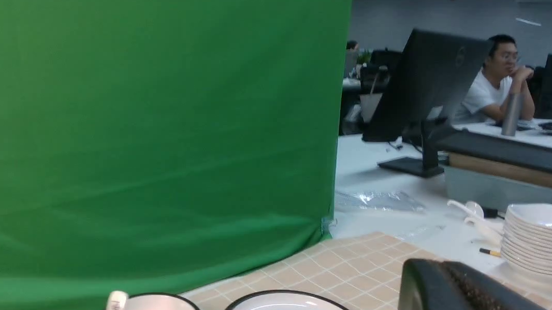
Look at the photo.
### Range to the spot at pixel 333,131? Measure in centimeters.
82.3 cm.

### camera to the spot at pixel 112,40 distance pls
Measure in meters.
0.511 m.

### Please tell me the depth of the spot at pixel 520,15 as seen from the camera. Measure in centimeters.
475.0 cm.

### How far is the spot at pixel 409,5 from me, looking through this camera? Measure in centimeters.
501.5 cm.

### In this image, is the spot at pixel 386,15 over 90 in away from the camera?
Yes.

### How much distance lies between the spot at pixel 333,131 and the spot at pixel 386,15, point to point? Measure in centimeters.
463.9 cm.

